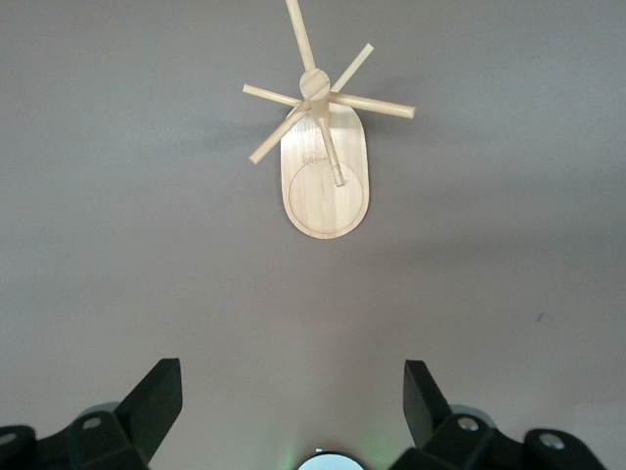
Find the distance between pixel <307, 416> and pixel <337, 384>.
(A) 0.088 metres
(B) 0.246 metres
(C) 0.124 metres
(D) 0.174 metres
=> (A) 0.088 metres
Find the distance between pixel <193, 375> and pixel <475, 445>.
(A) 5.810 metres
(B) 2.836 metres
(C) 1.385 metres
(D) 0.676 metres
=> (D) 0.676 metres
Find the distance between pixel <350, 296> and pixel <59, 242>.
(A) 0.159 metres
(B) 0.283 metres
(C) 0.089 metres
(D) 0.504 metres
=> (D) 0.504 metres
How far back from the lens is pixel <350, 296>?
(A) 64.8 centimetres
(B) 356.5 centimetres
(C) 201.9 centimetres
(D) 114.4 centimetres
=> (A) 64.8 centimetres
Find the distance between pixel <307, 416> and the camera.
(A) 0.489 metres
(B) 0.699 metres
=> (B) 0.699 metres
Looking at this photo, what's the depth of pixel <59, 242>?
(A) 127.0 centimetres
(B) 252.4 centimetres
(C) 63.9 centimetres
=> (C) 63.9 centimetres
